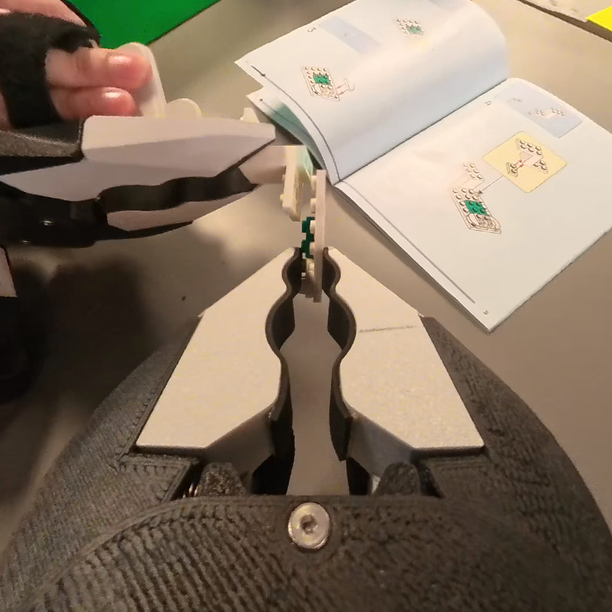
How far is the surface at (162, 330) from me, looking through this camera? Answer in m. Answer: The camera is 0.192 metres from the surface at (162, 330).
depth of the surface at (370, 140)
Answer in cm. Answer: That's 22.4 centimetres.
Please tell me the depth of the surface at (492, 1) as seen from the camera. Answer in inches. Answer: 12.2 inches from the camera.
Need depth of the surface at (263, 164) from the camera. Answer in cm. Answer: Depth: 13.2 centimetres.
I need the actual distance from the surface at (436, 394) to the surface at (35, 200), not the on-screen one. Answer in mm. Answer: 173 millimetres or so.
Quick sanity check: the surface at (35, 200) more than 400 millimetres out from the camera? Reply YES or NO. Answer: NO
